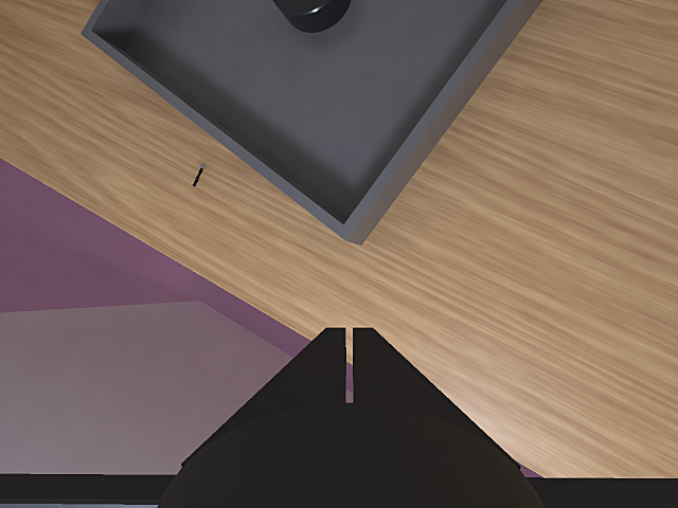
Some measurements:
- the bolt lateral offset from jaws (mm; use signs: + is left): 125
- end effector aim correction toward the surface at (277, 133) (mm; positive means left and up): 57, 32
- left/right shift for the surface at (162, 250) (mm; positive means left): 157
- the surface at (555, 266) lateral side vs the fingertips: right
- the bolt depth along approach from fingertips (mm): 273
